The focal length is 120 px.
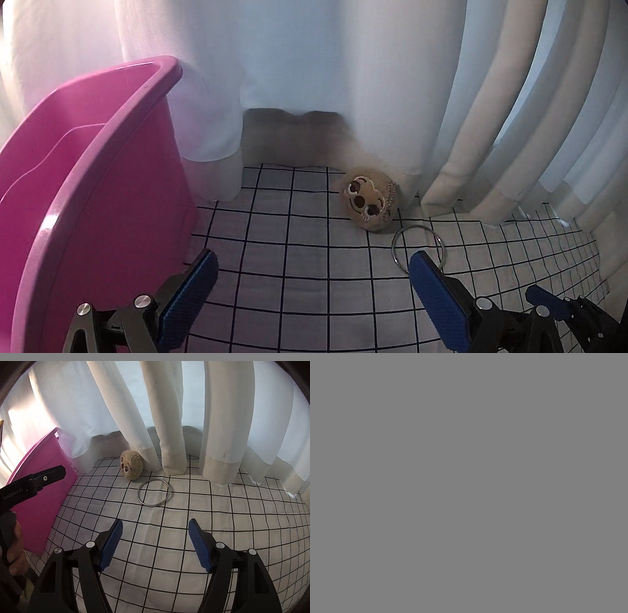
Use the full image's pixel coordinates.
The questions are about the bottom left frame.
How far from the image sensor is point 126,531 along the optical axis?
217 millimetres

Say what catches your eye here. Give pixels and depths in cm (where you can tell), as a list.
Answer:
- black grid (193, 516)
- pink bin (46, 488)
- tan plush keychain (132, 466): 25.3 cm
- thin silver bangle (153, 492)

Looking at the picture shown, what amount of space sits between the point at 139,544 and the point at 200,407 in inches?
12.26

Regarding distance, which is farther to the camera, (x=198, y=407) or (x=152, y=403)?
(x=198, y=407)

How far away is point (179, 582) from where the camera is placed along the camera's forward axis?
15.1cm

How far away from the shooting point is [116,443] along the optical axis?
326 mm

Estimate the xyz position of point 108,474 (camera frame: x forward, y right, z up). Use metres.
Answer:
(0.320, -0.135, 0.054)

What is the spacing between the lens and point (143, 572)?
0.169m

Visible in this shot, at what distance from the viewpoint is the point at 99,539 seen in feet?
0.265

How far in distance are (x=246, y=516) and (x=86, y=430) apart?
0.479 meters

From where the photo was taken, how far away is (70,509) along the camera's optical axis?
0.269m

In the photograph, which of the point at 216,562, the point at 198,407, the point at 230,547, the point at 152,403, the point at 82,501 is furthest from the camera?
the point at 82,501

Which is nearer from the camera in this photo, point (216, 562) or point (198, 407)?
point (216, 562)

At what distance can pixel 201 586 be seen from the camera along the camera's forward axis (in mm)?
140

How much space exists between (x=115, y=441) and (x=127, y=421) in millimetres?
148

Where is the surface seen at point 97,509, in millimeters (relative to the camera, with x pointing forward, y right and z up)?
(256, -137, -39)

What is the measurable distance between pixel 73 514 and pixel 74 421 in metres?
0.258

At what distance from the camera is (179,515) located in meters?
0.223
